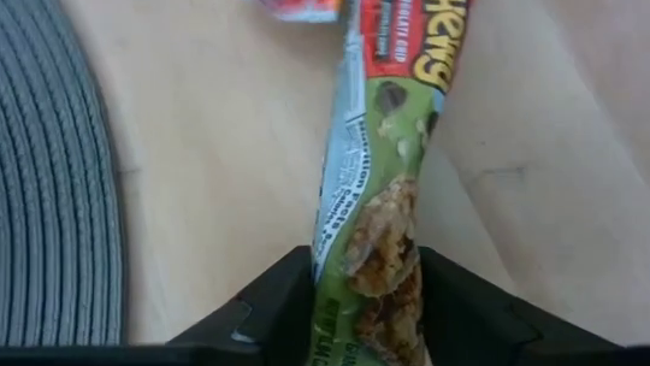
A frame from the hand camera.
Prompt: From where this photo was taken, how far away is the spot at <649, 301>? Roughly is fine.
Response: From where the picture was taken, the spot at <649, 301> is about 10 centimeters away.

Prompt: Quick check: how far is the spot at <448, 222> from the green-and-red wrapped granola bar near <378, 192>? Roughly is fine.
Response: The real-world distance between the spot at <448, 222> and the green-and-red wrapped granola bar near <378, 192> is approximately 4 centimeters.

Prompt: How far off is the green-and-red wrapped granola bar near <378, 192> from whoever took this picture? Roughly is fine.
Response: Seen from the camera, the green-and-red wrapped granola bar near <378, 192> lies at a depth of 8 centimeters.

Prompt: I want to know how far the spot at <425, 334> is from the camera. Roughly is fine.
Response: The spot at <425, 334> appears at a camera distance of 9 centimeters.

